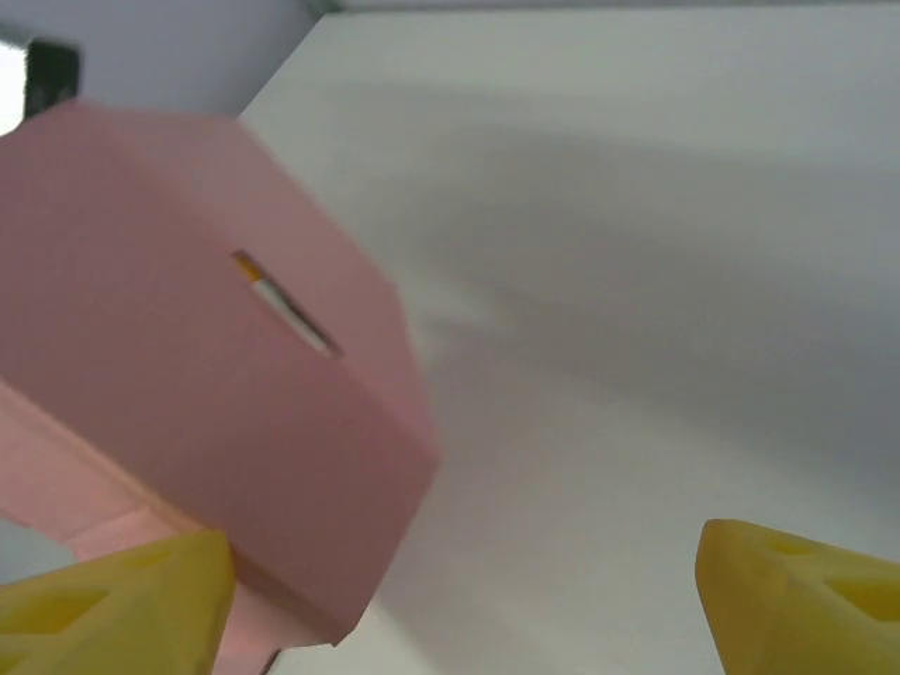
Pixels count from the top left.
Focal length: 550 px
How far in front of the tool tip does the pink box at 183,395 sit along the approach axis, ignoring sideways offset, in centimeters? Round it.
2
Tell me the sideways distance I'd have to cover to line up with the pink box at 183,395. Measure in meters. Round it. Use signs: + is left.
+0.05
